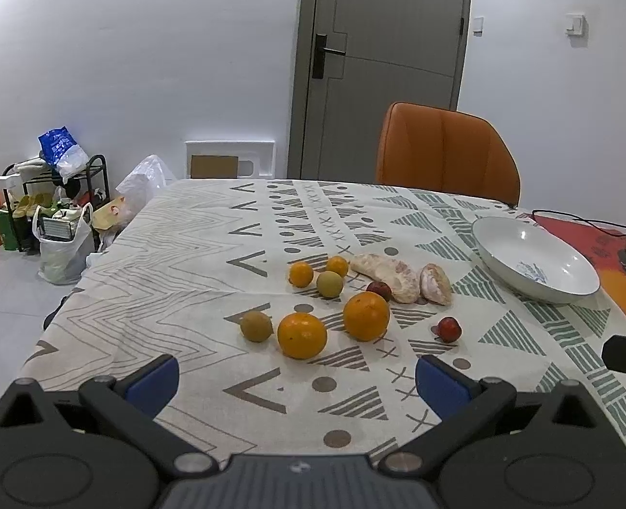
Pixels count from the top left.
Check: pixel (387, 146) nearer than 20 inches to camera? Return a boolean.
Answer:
false
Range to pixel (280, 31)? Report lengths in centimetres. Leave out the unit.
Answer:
149.9
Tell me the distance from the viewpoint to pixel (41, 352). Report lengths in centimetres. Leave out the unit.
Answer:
23.3
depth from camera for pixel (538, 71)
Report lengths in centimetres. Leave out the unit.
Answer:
108.9
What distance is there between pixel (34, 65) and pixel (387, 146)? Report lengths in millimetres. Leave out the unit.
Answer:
1936
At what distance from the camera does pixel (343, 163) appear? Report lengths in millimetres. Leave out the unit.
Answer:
1868
